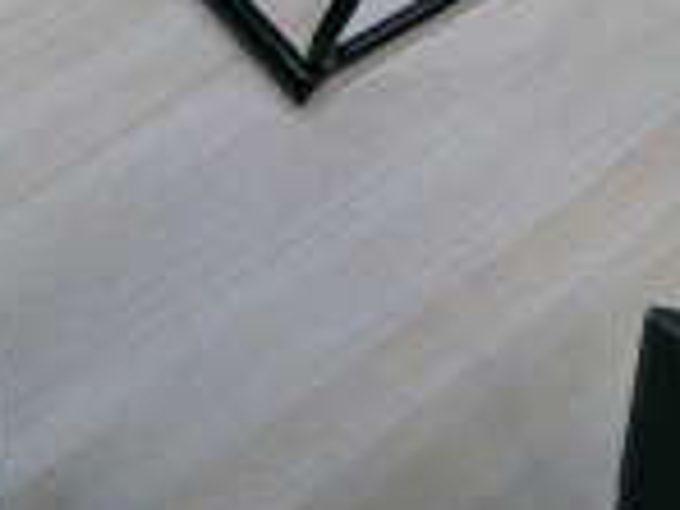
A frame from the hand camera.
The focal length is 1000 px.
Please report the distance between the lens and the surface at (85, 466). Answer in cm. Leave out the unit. 12.0
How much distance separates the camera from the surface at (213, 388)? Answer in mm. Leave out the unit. 127
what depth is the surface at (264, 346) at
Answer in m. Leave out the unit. 0.131
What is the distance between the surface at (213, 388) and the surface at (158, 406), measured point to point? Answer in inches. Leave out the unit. 0.3
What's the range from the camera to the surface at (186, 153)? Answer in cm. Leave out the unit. 14.2
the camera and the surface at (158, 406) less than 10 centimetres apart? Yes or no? No.
